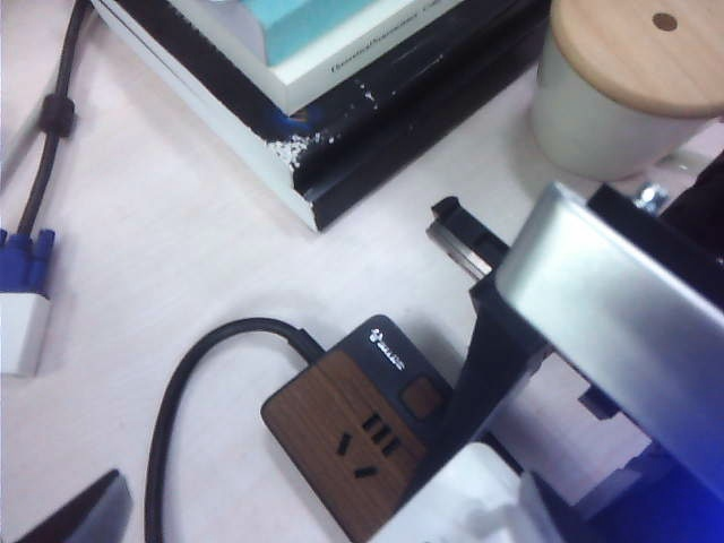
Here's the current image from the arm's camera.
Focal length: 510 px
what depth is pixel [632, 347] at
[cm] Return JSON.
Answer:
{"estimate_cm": 8.8}
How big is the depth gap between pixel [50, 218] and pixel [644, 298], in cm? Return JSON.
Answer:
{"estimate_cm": 19.7}
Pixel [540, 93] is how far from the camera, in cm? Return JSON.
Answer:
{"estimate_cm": 28.8}
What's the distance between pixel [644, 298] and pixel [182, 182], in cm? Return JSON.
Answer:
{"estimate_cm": 26.6}
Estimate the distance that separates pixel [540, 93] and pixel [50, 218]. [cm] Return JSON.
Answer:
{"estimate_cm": 27.9}
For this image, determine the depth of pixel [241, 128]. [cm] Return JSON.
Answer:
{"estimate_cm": 26.0}
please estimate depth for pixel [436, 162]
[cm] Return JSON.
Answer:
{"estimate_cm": 30.8}
